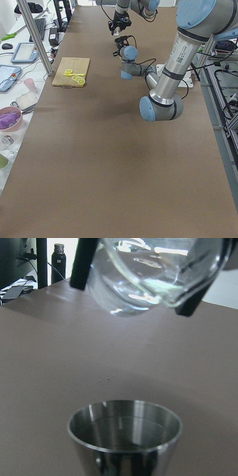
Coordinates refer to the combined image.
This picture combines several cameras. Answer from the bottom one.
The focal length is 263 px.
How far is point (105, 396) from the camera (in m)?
0.524
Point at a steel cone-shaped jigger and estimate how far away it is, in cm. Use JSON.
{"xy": [124, 441], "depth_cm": 14.3}
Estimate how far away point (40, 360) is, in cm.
60.3
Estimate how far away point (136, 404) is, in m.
0.141
